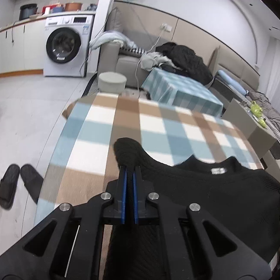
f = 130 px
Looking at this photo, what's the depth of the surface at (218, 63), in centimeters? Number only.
220
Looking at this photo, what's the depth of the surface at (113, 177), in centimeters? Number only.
22
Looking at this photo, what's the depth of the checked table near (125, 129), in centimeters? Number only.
31
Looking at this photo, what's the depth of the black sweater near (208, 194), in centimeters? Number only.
22
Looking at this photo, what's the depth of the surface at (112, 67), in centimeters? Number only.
142
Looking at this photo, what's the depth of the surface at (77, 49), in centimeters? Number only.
133
